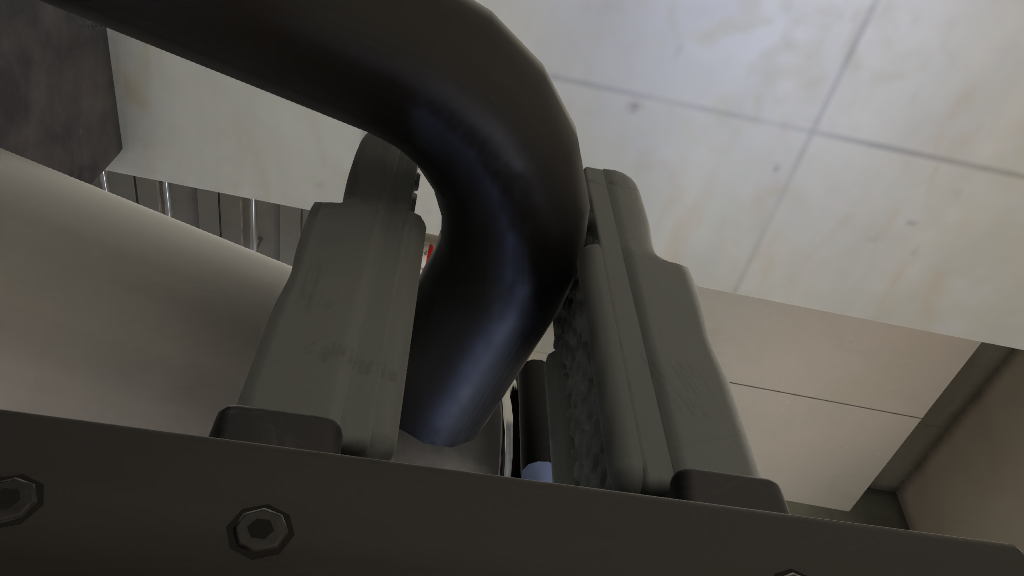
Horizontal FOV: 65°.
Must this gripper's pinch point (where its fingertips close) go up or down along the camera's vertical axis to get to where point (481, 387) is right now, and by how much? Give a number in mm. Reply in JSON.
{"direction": "down", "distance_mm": 31}

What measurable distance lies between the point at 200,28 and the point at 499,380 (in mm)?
71

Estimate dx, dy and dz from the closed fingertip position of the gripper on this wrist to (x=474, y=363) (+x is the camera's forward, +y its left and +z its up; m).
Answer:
(-0.021, 0.002, -0.027)

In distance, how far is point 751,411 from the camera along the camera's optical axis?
2.006m

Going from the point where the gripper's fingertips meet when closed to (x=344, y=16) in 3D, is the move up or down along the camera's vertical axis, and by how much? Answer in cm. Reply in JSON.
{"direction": "up", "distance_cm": 2.0}

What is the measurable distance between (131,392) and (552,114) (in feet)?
0.253

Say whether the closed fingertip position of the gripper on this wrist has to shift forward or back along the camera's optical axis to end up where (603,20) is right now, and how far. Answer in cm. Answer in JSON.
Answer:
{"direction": "forward", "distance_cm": 34.8}

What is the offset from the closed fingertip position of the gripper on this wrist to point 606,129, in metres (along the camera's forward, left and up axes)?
(0.395, -0.069, 0.095)

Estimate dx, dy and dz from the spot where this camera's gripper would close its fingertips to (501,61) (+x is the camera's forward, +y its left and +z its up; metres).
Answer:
(-0.045, -0.003, 0.017)

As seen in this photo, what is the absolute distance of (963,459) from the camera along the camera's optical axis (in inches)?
93.58

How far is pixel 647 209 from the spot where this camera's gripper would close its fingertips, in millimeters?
448

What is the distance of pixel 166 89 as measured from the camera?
0.551 metres

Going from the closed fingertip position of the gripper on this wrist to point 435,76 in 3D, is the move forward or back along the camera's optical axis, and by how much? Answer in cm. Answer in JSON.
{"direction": "back", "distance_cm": 4.8}

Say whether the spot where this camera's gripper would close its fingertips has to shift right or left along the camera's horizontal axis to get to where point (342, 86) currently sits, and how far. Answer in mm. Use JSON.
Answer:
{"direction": "left", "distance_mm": 18}

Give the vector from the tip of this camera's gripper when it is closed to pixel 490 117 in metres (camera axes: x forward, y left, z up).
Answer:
(-0.045, -0.001, 0.009)

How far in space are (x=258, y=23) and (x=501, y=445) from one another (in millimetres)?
86

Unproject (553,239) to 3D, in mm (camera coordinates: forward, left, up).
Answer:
(120, -6, 7)

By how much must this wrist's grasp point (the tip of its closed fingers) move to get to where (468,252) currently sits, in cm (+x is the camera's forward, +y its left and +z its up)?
(-3.0, 0.2, -0.9)

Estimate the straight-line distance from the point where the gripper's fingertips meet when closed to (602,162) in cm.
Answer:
42.4

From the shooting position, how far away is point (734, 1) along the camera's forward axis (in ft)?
1.601
